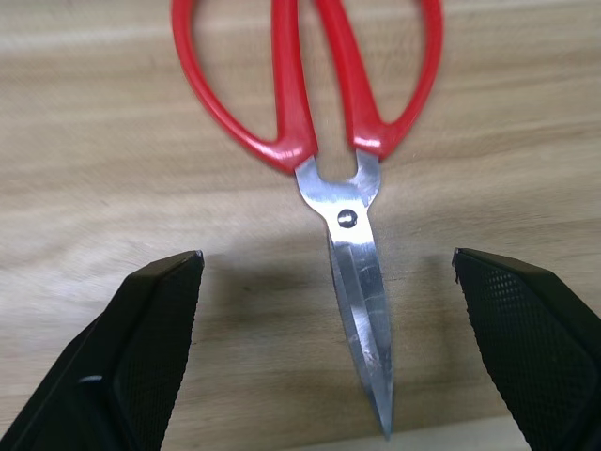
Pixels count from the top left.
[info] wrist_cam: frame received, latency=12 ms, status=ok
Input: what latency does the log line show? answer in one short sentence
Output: the log shows a latency of 12 ms.
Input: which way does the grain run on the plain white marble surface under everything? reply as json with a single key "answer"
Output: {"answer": "the surface isn't plain white marble, it's a light brown wood-grain one, and the grain runs roughly side to side"}
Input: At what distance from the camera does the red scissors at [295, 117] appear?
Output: Its depth is about 11.9 cm.
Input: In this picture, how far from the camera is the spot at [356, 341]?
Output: 11.2 cm or so.
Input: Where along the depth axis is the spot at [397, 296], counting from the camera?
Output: Looks like 11.5 cm.
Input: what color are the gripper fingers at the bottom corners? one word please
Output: black
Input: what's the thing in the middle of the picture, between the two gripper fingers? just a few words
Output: a pair of scissors
